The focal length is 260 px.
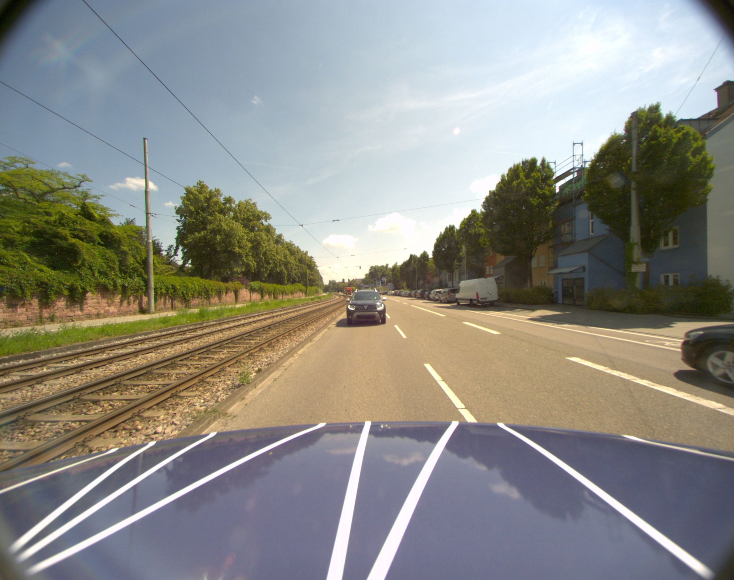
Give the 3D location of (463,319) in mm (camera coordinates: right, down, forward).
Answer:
(5071, 1396, 13717)

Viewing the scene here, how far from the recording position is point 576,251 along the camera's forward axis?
758 inches

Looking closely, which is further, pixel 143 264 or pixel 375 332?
pixel 143 264

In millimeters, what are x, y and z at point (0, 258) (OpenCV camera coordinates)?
(-15048, -1415, 10527)

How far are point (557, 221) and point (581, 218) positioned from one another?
4.11 meters

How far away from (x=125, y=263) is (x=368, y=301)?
14.9 meters

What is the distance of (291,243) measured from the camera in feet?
223

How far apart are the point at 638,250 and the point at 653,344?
14.2m

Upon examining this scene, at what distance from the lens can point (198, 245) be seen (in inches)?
1276

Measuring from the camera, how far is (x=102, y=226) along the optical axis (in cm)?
1518

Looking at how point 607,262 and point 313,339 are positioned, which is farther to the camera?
point 607,262

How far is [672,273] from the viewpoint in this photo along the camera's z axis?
1514 centimetres

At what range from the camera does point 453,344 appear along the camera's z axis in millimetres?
7524

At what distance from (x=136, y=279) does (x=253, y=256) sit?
2749 cm

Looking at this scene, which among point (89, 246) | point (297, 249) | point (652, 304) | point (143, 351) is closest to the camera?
point (143, 351)

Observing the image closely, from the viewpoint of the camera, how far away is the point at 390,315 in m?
16.7

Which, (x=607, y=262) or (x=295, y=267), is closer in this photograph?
(x=607, y=262)

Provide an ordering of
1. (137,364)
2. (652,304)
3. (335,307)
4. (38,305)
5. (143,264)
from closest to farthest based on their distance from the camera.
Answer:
(137,364) → (38,305) → (652,304) → (143,264) → (335,307)

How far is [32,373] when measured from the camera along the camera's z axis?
19.3 ft

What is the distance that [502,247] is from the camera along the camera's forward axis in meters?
24.2

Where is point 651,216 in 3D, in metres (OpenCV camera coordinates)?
(15.56, -4.21, 14.19)

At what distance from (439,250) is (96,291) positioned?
41684mm

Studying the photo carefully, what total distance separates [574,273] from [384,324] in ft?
53.5
